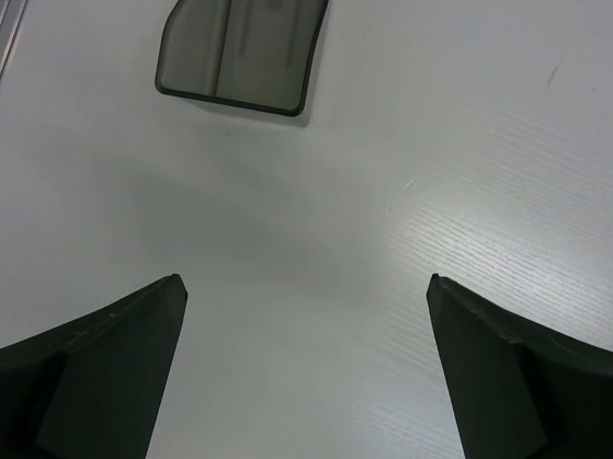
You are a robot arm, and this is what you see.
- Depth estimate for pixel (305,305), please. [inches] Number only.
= 11.6
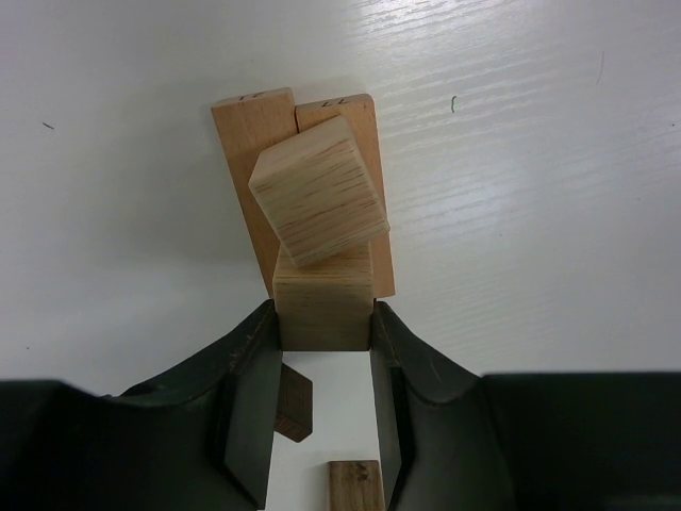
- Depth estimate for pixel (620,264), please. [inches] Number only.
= 7.1
